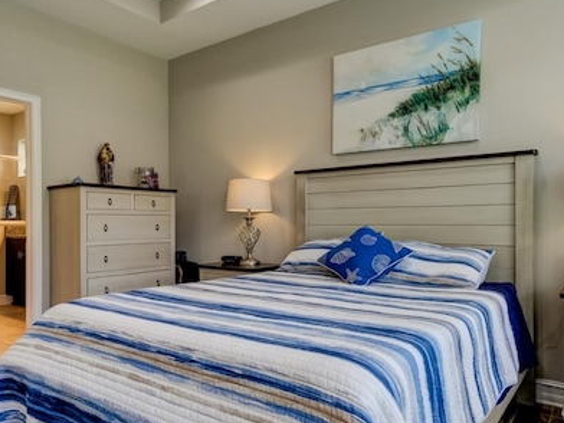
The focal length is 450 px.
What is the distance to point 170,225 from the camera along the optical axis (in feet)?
13.4

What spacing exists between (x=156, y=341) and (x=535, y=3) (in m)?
2.82

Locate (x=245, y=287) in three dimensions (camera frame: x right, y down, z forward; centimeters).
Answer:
(-20, 40, 236)

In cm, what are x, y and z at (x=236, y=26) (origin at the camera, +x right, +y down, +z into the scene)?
(-40, -160, 390)

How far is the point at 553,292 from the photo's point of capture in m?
2.61

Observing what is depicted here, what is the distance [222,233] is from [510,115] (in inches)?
101

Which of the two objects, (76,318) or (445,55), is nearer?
(76,318)

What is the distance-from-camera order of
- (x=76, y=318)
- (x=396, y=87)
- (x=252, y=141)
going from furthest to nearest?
(x=252, y=141)
(x=396, y=87)
(x=76, y=318)

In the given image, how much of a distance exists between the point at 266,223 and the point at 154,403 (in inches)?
108

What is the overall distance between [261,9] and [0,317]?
14.0 feet

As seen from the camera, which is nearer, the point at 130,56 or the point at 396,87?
the point at 396,87

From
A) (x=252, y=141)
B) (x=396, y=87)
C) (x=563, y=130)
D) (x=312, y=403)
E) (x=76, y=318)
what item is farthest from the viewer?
(x=252, y=141)

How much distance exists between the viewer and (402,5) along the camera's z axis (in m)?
3.20

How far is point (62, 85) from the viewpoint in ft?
12.5

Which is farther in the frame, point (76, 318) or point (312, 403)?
point (76, 318)

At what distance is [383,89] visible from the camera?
3238 millimetres

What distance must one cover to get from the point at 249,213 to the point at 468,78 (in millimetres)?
1966

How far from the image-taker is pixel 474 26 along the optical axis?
9.46 ft

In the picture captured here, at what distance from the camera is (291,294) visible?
6.97ft

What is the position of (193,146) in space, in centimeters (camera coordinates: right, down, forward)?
(-89, -66, 449)

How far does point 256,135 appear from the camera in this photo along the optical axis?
4005 millimetres

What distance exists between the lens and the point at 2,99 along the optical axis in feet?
11.3

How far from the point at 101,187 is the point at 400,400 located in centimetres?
301
